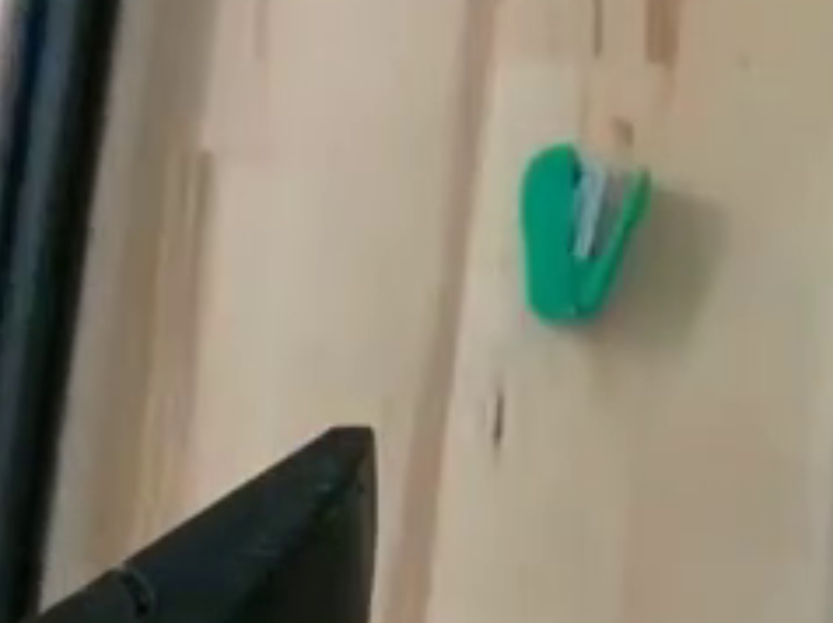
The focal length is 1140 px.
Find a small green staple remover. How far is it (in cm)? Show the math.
Pixel: (582, 232)
Endpoints: (539, 316), (596, 161)
Span in the image = √((596 − 539)² + (316 − 161)²) = 165 px
Physical span ≈ 3.7 cm
Depth = focal length × physical span ÷ span in the image = 1140 × 3.7 ÷ 165 = 25.6 cm
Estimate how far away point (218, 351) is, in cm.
27.4
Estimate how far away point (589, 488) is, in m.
0.257
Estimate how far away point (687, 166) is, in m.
0.261
